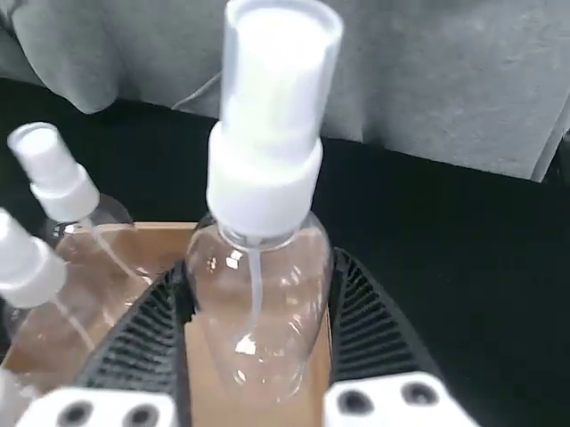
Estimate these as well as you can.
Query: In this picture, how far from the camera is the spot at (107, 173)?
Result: The distance between the lens and the spot at (107, 173) is 34.8 cm.
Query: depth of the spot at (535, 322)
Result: From where the picture was taken, the spot at (535, 322) is about 25.7 cm away.
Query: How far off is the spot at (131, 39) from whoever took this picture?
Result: The distance from the camera to the spot at (131, 39) is 33.8 cm.
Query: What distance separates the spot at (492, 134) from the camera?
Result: The distance from the camera to the spot at (492, 134) comes out to 34.3 cm.
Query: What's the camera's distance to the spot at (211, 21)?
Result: The distance from the camera to the spot at (211, 21) comes out to 30.6 cm.
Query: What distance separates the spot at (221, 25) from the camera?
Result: Relative to the camera, the spot at (221, 25) sits at a depth of 30.7 cm.
